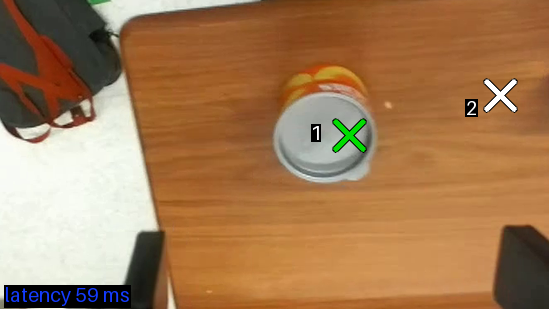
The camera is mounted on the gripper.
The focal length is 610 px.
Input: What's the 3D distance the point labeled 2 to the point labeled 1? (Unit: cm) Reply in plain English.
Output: About 11.8 cm, straight-line.
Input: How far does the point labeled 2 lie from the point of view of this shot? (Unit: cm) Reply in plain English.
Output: About 44.1 cm from the camera.
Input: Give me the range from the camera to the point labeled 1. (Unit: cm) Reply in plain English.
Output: 40.4 cm.
